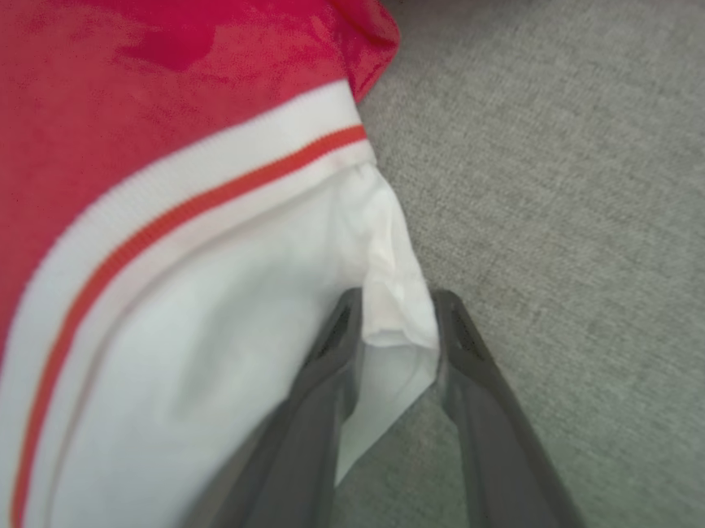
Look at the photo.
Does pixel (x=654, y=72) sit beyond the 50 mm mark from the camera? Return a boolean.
true

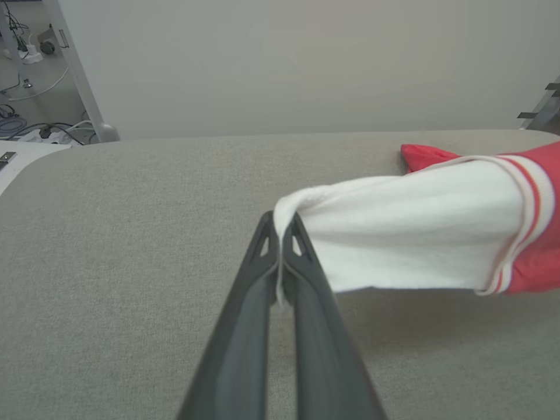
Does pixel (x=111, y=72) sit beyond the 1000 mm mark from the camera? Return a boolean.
false

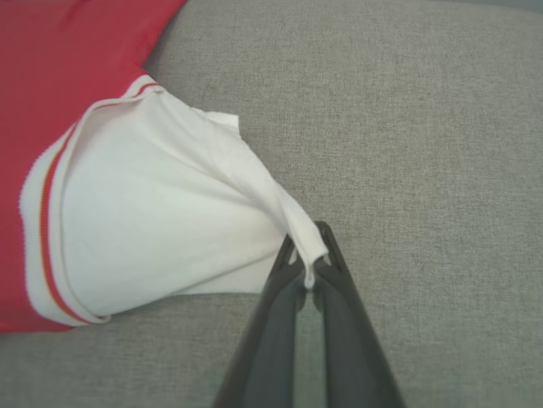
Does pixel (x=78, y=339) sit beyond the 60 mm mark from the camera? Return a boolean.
true

